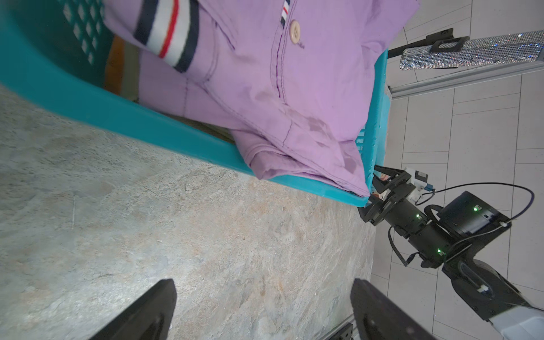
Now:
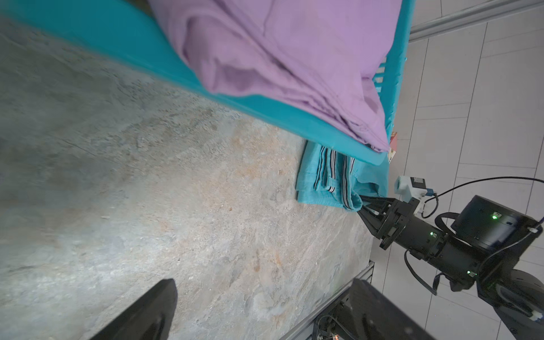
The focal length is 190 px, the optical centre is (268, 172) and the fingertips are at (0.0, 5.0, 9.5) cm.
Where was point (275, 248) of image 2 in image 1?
[278, 275]
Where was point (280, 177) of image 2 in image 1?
[284, 213]
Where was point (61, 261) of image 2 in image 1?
[128, 272]
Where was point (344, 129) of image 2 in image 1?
[331, 183]
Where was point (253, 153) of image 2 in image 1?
[263, 193]
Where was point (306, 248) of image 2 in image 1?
[305, 278]
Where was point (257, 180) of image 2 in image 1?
[265, 215]
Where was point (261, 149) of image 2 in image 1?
[270, 190]
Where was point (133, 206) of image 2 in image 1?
[177, 233]
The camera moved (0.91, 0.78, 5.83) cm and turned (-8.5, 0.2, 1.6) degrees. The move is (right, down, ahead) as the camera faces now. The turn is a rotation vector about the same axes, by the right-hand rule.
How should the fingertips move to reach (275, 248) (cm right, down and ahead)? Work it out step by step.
Same point in image 1: (278, 275)
Lens distortion: small
Corrected for the turn = (278, 275) rotated by (8.5, -0.2, -1.6) degrees = (279, 241)
Shift in y = 241 - 248 = -7 px, too small to triangulate
Estimated depth ~ 27.3 cm
Right of the camera ~ 1.0 cm
Down from the camera ~ 10.2 cm
Offset = (right, down, depth) - fingertips = (1.0, 10.2, 27.3) - (0.0, 5.0, 9.5) = (1.0, 5.2, 17.8) cm
Between the fingers? no
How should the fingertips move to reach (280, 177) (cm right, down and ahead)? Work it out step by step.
Same point in image 1: (284, 213)
Lens distortion: small
Corrected for the turn = (284, 213) rotated by (8.5, -0.2, -1.6) degrees = (284, 184)
Shift in y = 184 - 177 = 7 px, too small to triangulate
Estimated depth ~ 25.9 cm
Right of the camera = (x - centre x) * depth / focal length = (280 - 268) * 25.9 / 190 = 1.6 cm
Down from the camera = (y - centre y) * depth / focal length = (177 - 172) * 25.9 / 190 = 0.7 cm
Offset = (right, down, depth) - fingertips = (1.6, 0.7, 25.9) - (0.0, 5.0, 9.5) = (1.6, -4.3, 16.4) cm
Between the fingers? no
